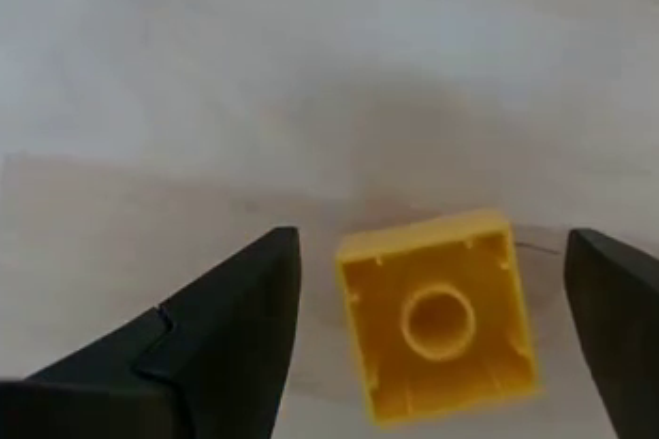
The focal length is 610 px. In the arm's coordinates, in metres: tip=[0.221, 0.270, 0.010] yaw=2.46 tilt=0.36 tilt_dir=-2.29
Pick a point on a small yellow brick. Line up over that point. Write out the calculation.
Small yellow brick: at (435, 317)
Going straight down, the gripper lands at: (440, 259)
Error right in the picture ≈ -0.001 m
Error up in the picture ≈ -0.011 m
Picture right, in the arm's axes = (cos(yaw), sin(yaw)) = (cos(2.46), sin(2.46)) = (-0.777, 0.630)
Picture up, in the arm's axes = (-sin(yaw), cos(yaw)) = (-0.630, -0.777)
Move = error right · picture right + error up · picture up = -0.001 · (-0.777, 0.630) + (-0.011) · (-0.630, -0.777) = (0.008, 0.008) m
Goal = tip + move = (0.221, 0.270) + (0.008, 0.008) = (0.229, 0.278) m
Length of the move = √(0.008² + 0.008²) = 0.011 m
Lined up before the move (within 0.02 m)? 0.011 < 0.02, so yes
